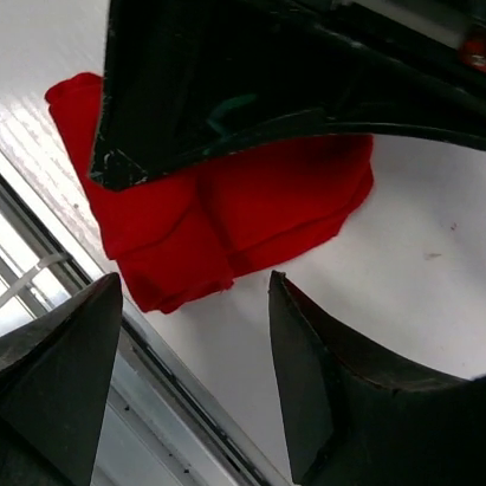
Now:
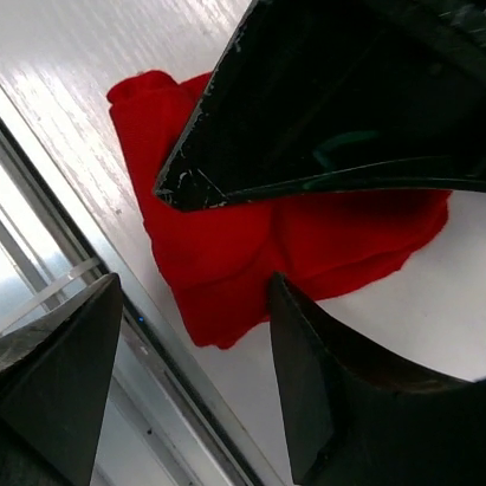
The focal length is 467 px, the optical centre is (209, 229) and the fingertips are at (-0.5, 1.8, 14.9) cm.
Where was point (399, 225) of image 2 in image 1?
[324, 192]
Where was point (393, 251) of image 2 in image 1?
[323, 217]
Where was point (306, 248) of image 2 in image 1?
[241, 219]
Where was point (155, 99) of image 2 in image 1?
[83, 95]
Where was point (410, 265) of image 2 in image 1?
[346, 229]
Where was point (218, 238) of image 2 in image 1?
[152, 211]
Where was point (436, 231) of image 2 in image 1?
[364, 194]
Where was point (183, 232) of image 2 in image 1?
[119, 209]
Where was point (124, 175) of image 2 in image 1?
[73, 170]
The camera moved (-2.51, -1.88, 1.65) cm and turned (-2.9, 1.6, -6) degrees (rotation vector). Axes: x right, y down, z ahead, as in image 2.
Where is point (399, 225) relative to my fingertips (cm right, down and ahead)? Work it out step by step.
In image 1: (324, 192)
Lens distortion: small
Without the rotation = (324, 192) rotated by (2.9, -1.6, 6) degrees = (315, 180)
Shift in x = 315 − 399 = -84 px
Pixels from centre = 315 − 209 = 106 px
Depth = (focal length × move right − pixels from centre × move ahead) / shift = (467 × (-2.51) − 106 × 1.65) / (-84) = (-1172.17 − 174.9) / (-84) = -1347.07 / (-84) = 16.0 cm
Right of the camera = (x − centre x) × depth / focal length = (399 − 209) × 16.0 / 467 = 6.5 cm
Down from the camera = (y − centre y) × depth / focal length = (225 − 229) × 16.0 / 467 = -0.1 cm
From the fingertips = (right, down, depth) − fingertips = (6.5, -0.1, 16.0) − (-0.5, 1.8, 14.9) = (7.0, -1.9, 1.1) cm
Between the fingers? no
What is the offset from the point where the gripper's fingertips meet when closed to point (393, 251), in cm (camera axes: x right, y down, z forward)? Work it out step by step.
In image 1: (323, 217)
Lens distortion: small
Without the rotation = (323, 217) rotated by (2.9, -1.6, 6) degrees = (311, 205)
Shift in x = 311 − 393 = -82 px
Pixels from centre = 311 − 209 = 102 px
Depth = (focal length × move right − pixels from centre × move ahead) / shift = (467 × (-2.51) − 102 × 1.65) / (-82) = (-1172.17 − 168.3) / (-82) = -1340.47 / (-82) = 16.3 cm
Right of the camera = (x − centre x) × depth / focal length = (393 − 209) × 16.3 / 467 = 6.4 cm
Down from the camera = (y − centre y) × depth / focal length = (251 − 229) × 16.3 / 467 = 0.8 cm
From the fingertips = (right, down, depth) − fingertips = (6.4, 0.8, 16.3) − (-0.5, 1.8, 14.9) = (6.9, -1.0, 1.4) cm
Between the fingers? no
